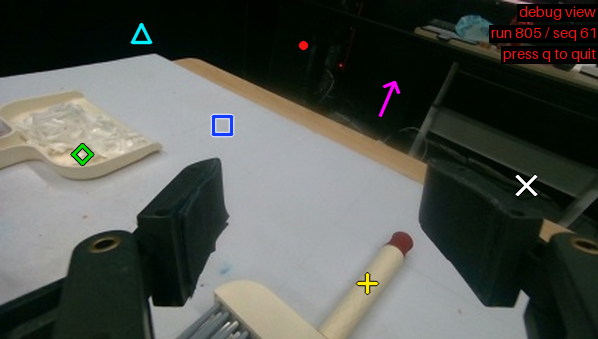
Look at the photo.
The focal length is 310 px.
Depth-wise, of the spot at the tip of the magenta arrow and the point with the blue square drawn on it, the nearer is the point with the blue square drawn on it.
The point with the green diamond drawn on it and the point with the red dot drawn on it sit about one hundred thirty-six centimetres from each other.
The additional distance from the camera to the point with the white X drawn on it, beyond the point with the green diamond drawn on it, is one hundred thirty-four centimetres.
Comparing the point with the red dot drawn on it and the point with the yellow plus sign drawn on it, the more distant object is the point with the red dot drawn on it.
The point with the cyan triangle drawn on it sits one hundred eleven centimetres from the camera.
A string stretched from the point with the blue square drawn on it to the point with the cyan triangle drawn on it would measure ninety-two centimetres.
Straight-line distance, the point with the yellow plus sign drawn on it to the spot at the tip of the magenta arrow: one hundred sixty-five centimetres.
